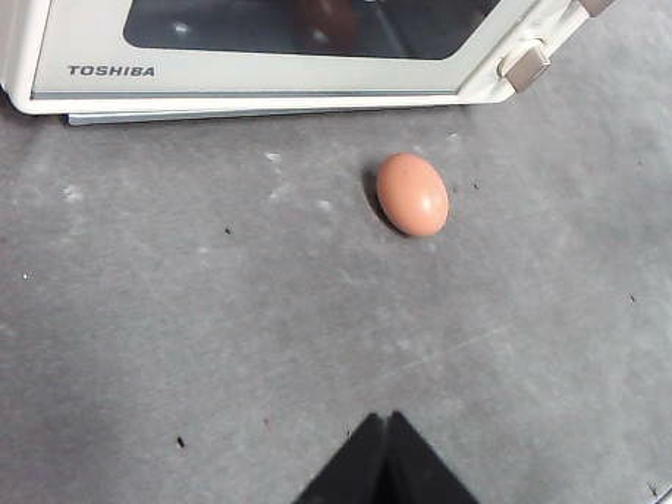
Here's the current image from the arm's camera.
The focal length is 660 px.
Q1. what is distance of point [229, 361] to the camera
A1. 34.3 centimetres

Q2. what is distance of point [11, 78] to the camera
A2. 31.6 centimetres

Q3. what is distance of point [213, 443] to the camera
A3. 31.8 centimetres

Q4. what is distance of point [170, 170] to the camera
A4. 38.6 centimetres

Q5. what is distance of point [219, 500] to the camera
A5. 30.7 centimetres

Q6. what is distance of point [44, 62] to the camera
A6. 30.9 centimetres

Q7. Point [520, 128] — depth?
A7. 58.6 centimetres

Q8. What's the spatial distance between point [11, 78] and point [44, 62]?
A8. 2.0 centimetres

